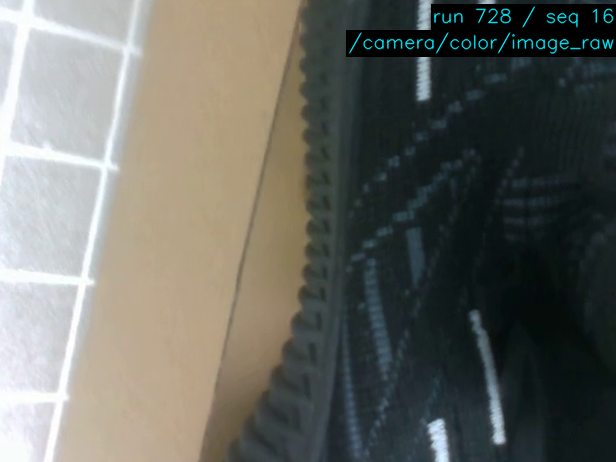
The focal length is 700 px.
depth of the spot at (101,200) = 287mm
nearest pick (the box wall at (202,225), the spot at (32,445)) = the box wall at (202,225)
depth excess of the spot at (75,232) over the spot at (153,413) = 75mm
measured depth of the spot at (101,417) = 248mm
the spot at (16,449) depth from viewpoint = 284mm
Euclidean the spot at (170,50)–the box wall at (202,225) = 83mm
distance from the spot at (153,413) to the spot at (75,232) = 104mm
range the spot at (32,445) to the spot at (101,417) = 58mm
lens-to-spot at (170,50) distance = 251mm
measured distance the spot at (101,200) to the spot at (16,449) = 104mm
